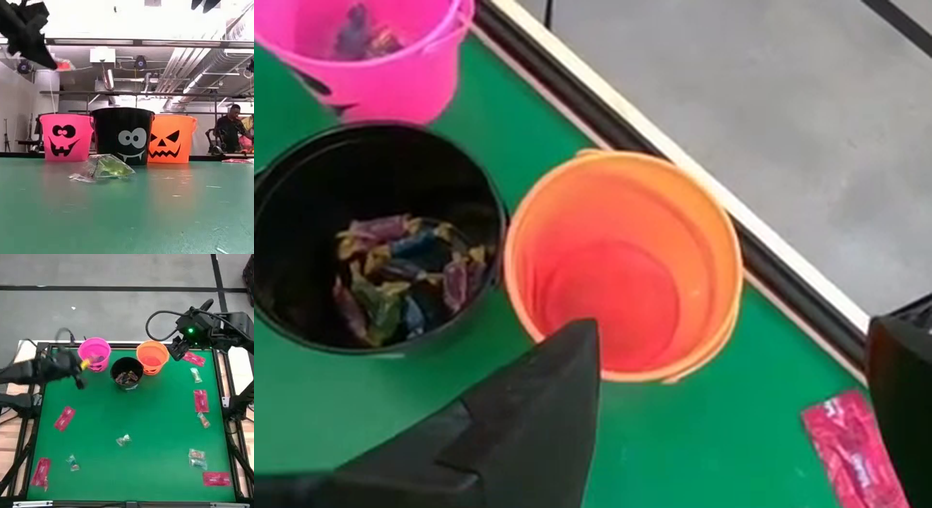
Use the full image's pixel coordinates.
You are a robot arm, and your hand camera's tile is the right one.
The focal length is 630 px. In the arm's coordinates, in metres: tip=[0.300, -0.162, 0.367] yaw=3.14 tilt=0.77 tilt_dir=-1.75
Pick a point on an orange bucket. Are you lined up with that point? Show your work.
Orange bucket: pixel (626, 265)
Going straight down, the gripper lands at: (611, 461)
Gap right in the image ~ 0.005 m
Gap up in the image ~ 0.148 m
Image right, in the arm's axes = (cos(yaw), sin(yaw)) = (cos(3.14), sin(3.14)) = (-1.000, 0.002)
Image up, in the arm's axes = (-sin(yaw), cos(yaw)) = (-0.002, -1.000)
Move = gap right * image right + gap up * image up = 0.005 * (-1.000, 0.002) + 0.148 * (-0.002, -1.000) = (-0.005, -0.148) m
Goal = tip + move = (0.300, -0.162) + (-0.005, -0.148) = (0.295, -0.310) m
Distance to move = sqrt((-0.005)**2 + (-0.148)**2) = 0.148 m
Lined up (within 0.02 m)? 0.148 >= 0.02, so no
